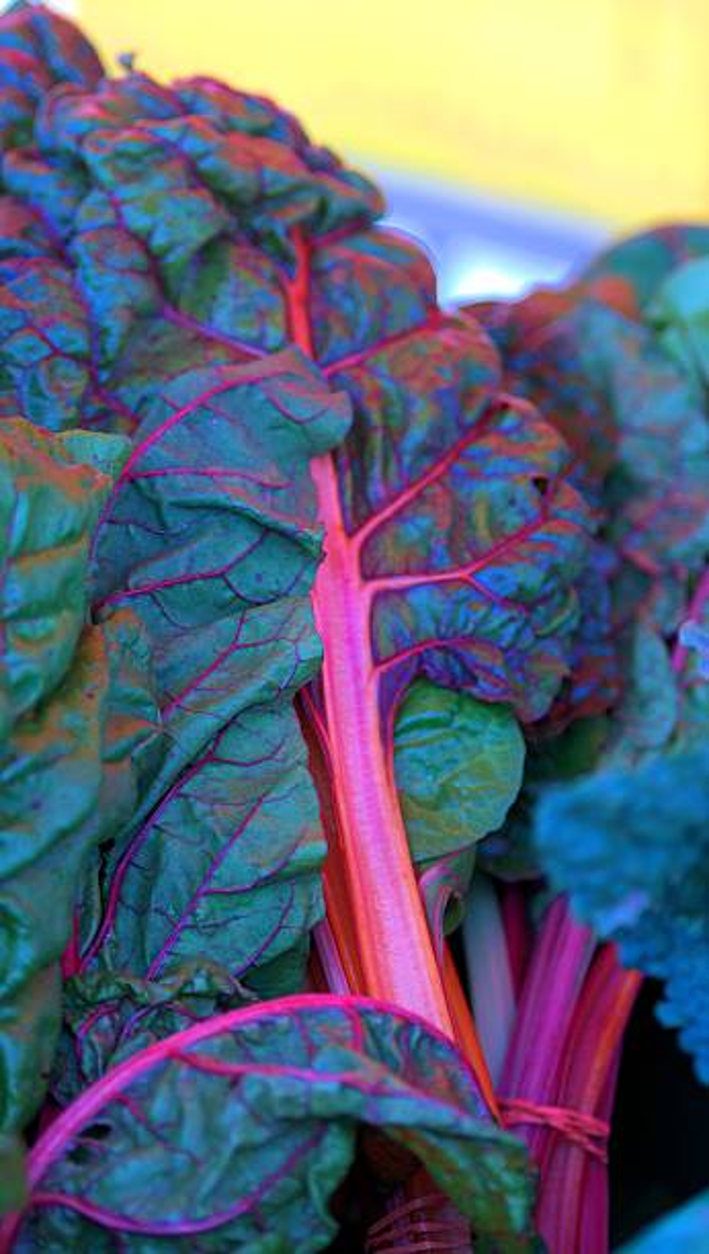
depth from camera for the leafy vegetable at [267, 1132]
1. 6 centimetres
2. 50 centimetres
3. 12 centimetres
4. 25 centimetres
2
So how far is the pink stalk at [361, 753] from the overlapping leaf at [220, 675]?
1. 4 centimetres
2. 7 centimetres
2
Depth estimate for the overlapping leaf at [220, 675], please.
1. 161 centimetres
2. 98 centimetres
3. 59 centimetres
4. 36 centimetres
3
